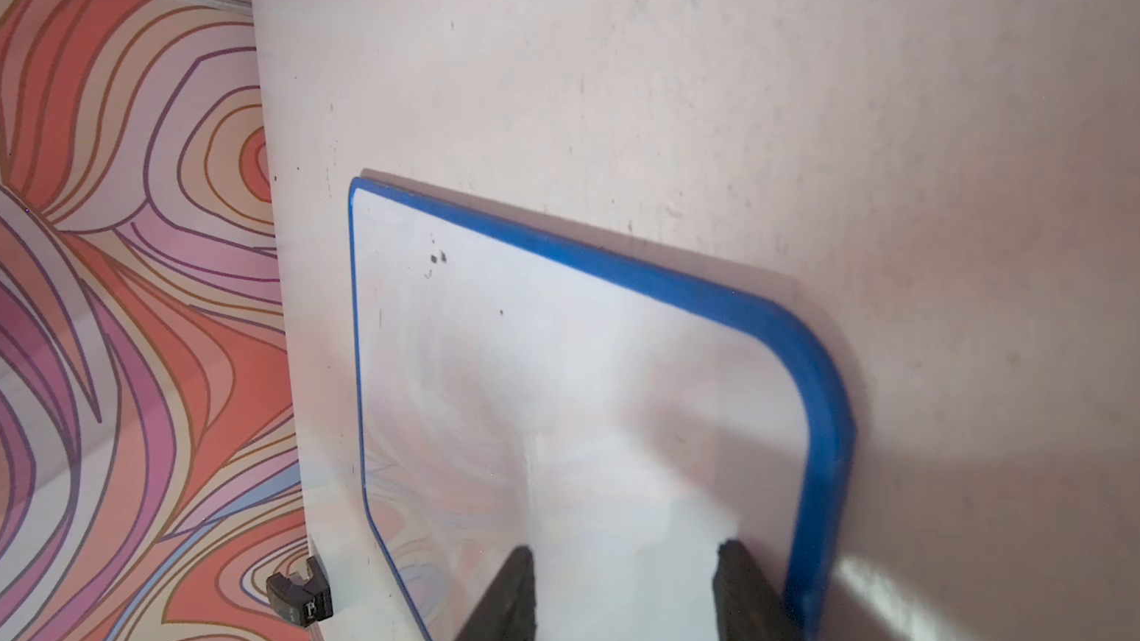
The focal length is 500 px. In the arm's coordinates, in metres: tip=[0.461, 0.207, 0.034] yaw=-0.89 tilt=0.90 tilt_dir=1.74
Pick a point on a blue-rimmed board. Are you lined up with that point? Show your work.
Blue-rimmed board: at (604, 411)
Going straight down, the gripper lands at: (703, 534)
Error right in the image ≈ -0.031 m
Error up in the image ≈ 0.019 m
Image right, in the arm's axes = (cos(yaw), sin(yaw)) = (cos(-0.89), sin(-0.89)) = (0.629, -0.777)
Image up, in the arm's axes = (-sin(yaw), cos(yaw)) = (0.777, 0.629)
Move = error right * image right + error up * image up = -0.031 * (0.629, -0.777) + 0.019 * (0.777, 0.629) = (-0.005, 0.036) m
Goal = tip + move = (0.461, 0.207) + (-0.005, 0.036) = (0.456, 0.243) m
Distance to move = sqrt((-0.005)^2 + 0.036^2) = 0.036 m
Lined up (within 0.02 m)? 0.036 >= 0.02, so no
